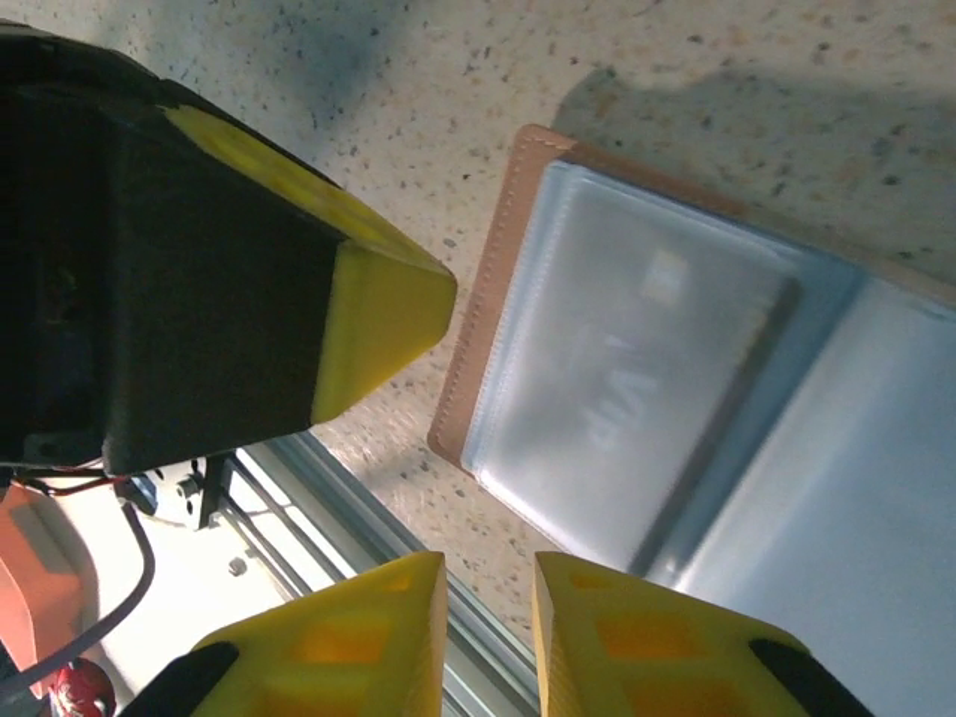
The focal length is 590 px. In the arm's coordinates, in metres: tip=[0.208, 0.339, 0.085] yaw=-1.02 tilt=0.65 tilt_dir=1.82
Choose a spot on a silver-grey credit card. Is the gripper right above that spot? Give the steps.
Silver-grey credit card: at (635, 392)
Spot straight below the gripper: (640, 447)
Offset right in the image ≈ -0.002 m
Offset up in the image ≈ 0.013 m
Image right, in the arm's axes = (cos(yaw), sin(yaw)) = (cos(-1.02), sin(-1.02)) = (0.523, -0.852)
Image up, in the arm's axes = (-sin(yaw), cos(yaw)) = (0.852, 0.523)
Move = offset right · image right + offset up · image up = -0.002 · (0.523, -0.852) + 0.013 · (0.852, 0.523) = (0.010, 0.009) m
New position = tip + move = (0.208, 0.339) + (0.010, 0.009) = (0.218, 0.348) m
Distance to move = √(0.010² + 0.009²) = 0.013 m
Lined up (within 0.02 m)? 0.013 < 0.02, so yes
